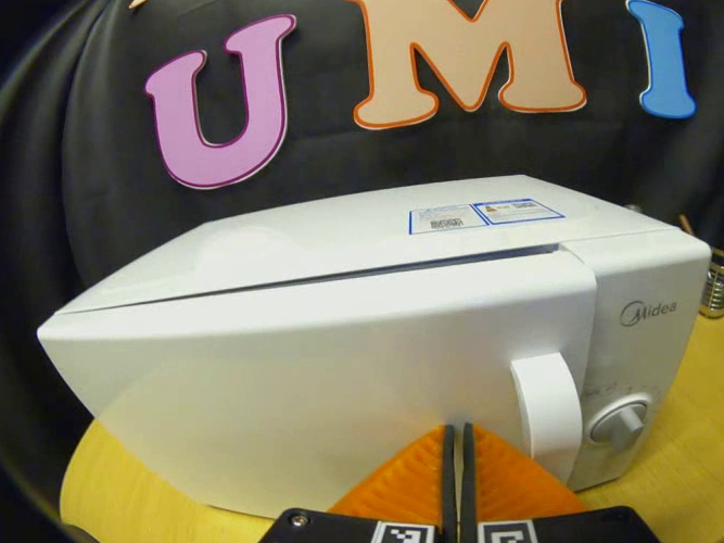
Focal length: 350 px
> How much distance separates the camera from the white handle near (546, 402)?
The z-distance from the camera to the white handle near (546, 402) is 4.0 in.
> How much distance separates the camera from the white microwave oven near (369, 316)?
The z-distance from the camera to the white microwave oven near (369, 316) is 4.5 in.
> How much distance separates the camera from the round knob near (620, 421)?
The z-distance from the camera to the round knob near (620, 421) is 5.1 in.
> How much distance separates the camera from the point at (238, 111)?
The z-distance from the camera to the point at (238, 111) is 18.7 in.
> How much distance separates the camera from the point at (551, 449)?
The z-distance from the camera to the point at (551, 449) is 4.0 in.
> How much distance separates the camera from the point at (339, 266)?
The z-distance from the camera to the point at (339, 266) is 5.7 in.
